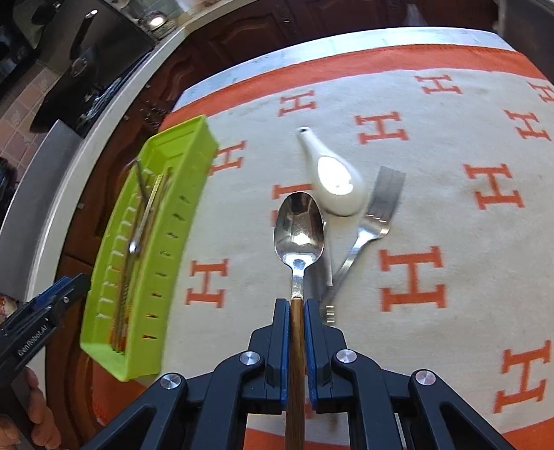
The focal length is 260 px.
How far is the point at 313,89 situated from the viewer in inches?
11.63

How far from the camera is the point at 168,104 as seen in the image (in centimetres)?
63.2

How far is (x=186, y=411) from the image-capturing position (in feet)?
0.19

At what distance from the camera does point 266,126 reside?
29.4 cm

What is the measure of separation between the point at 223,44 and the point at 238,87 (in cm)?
58.9

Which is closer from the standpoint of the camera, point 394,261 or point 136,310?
point 394,261

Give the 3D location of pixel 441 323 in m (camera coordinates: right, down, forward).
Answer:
(0.107, 0.063, 0.133)

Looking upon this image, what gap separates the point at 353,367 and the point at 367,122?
9.15 inches

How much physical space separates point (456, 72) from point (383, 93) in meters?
0.12

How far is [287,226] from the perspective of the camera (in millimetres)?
145

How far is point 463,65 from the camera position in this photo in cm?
22.0

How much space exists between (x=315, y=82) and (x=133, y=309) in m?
0.34

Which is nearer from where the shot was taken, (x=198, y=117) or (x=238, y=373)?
(x=238, y=373)

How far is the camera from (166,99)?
62.4 centimetres

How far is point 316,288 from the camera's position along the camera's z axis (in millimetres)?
181

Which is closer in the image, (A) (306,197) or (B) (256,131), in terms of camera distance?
(A) (306,197)

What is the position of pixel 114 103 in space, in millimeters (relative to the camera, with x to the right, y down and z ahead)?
(-368, -279, 440)

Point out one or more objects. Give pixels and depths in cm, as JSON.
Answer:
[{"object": "white ceramic soup spoon", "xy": [335, 176], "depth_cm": 20.0}, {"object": "wooden-handled spoon", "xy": [298, 226], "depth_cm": 14.3}, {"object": "fork", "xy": [370, 222], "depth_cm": 18.6}]
